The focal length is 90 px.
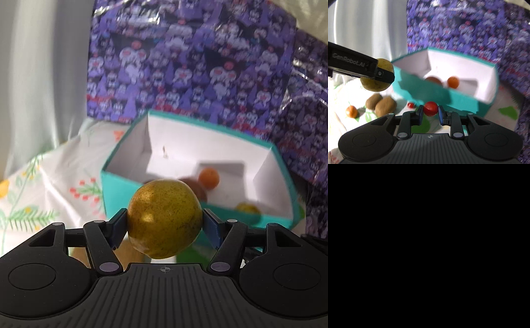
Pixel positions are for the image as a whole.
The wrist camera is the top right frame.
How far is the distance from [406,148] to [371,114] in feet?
0.903

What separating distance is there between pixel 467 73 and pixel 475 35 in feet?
0.559

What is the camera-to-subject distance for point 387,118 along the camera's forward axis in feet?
0.252

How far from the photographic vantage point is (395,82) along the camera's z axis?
27.5cm

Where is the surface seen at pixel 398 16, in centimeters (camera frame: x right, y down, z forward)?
(-16.3, -35.7, 37.1)

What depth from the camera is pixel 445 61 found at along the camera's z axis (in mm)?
373

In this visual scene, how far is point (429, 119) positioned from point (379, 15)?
0.490 meters

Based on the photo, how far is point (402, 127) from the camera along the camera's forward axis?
6.5cm

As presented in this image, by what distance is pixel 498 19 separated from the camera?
225 mm

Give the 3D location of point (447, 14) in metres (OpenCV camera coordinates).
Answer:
(0.071, -0.292, 0.307)

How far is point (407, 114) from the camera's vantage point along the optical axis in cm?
8.8

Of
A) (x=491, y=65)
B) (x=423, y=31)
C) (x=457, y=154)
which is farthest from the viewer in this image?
(x=423, y=31)

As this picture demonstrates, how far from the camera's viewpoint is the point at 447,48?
1.370 feet

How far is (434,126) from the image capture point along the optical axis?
0.729 ft

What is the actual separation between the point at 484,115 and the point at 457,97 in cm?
6.2

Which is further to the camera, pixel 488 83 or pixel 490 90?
pixel 488 83

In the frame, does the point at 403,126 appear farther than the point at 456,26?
No
